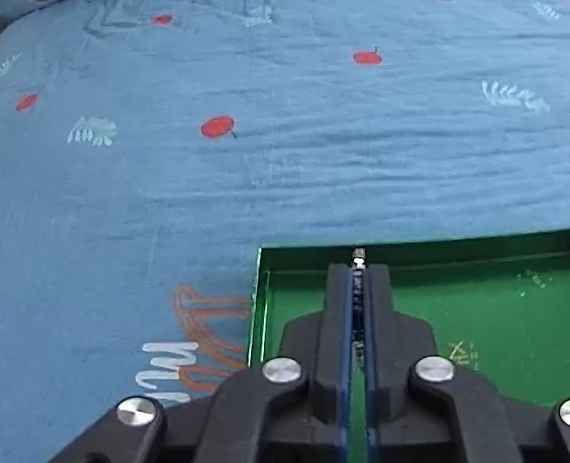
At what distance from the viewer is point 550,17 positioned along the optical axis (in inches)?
28.26

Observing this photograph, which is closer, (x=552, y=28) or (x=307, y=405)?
(x=307, y=405)

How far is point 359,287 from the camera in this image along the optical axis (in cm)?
11.6

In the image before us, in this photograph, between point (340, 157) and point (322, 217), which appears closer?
point (322, 217)

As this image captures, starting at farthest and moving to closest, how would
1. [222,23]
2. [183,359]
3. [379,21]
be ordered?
[222,23] > [379,21] > [183,359]

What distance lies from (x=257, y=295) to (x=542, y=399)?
22.4 cm

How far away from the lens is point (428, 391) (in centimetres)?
7.5

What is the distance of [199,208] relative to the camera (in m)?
0.465

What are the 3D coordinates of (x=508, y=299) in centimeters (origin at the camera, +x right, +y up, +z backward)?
(17.8, -6.1, -35.0)

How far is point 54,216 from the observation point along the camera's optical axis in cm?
48.5

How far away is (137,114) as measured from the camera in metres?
0.601

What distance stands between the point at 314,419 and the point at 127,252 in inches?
15.43

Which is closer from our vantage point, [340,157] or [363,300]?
[363,300]

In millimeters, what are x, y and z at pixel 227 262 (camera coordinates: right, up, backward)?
(-51, -28, -416)

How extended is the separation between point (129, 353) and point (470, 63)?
0.583 meters

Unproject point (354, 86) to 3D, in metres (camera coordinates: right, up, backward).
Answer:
(0.090, 0.191, -0.594)

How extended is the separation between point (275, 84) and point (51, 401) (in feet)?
1.560

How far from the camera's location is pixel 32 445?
0.312 metres

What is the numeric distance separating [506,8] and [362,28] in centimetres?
31.0

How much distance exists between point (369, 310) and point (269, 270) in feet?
0.965

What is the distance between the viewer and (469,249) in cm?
36.7

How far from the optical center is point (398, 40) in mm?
679

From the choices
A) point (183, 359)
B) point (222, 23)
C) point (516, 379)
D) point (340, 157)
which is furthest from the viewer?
point (222, 23)
